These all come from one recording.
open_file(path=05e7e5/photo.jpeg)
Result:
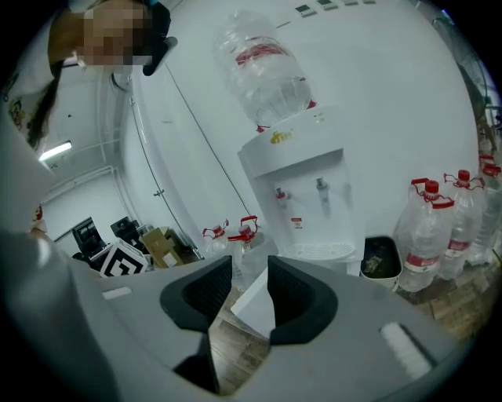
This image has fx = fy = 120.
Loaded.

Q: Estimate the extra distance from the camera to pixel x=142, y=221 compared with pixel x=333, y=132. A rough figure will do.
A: My estimate is 2738 mm.
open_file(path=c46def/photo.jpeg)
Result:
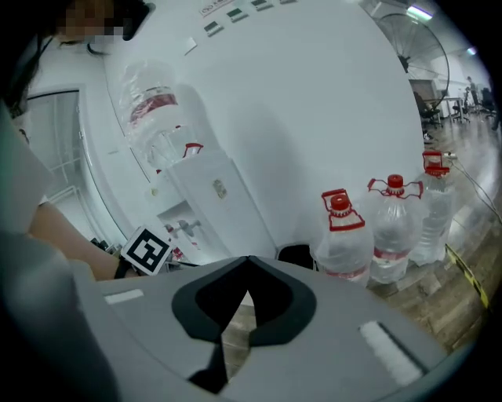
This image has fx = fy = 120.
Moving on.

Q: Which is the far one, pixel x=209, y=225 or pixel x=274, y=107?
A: Pixel x=274, y=107 is more distant.
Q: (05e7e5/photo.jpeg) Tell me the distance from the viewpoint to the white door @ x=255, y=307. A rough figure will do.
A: It's about 325 mm away.
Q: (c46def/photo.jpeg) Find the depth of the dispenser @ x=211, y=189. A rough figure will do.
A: It's roughly 361 mm from the lens.
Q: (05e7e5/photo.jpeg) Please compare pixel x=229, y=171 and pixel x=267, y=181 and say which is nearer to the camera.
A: The closer one is pixel x=267, y=181.
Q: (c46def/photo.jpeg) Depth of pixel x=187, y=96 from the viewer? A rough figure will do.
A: Estimated at 429 mm.
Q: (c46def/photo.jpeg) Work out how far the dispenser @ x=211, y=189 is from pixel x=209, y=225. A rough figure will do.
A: About 115 mm, straight-line.
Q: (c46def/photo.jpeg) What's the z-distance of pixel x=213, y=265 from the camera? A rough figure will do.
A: 88 mm.
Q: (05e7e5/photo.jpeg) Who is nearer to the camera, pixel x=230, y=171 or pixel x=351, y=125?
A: Pixel x=351, y=125, by the look of it.
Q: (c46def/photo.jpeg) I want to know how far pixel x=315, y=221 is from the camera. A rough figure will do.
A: I'd say 551 mm.
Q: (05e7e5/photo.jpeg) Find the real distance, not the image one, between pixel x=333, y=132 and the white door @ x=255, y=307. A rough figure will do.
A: About 551 mm, straight-line.
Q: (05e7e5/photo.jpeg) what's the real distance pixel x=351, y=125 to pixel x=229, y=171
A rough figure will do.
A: Just about 641 mm.
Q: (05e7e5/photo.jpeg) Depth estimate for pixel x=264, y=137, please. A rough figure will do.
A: Maybe 282 mm.
